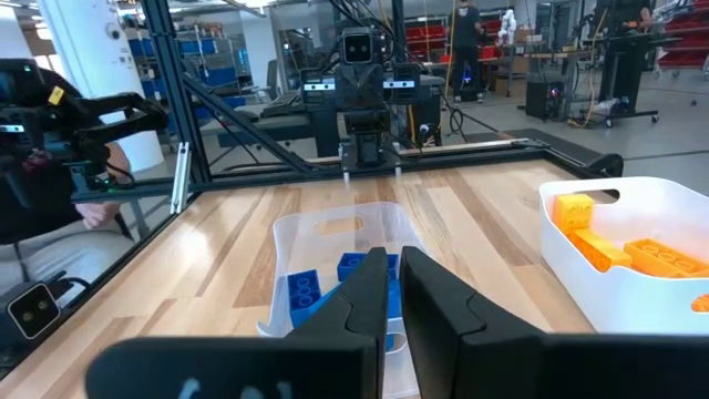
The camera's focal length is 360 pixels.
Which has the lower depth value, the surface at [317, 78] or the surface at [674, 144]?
the surface at [317, 78]
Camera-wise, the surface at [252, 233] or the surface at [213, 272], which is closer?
the surface at [213, 272]
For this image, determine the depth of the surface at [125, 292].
roughly 16.7 inches
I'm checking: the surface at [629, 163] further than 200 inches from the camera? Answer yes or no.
no
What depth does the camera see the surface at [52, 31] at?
roughly 131.7 inches
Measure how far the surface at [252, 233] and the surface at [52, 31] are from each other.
roughly 167.1 inches
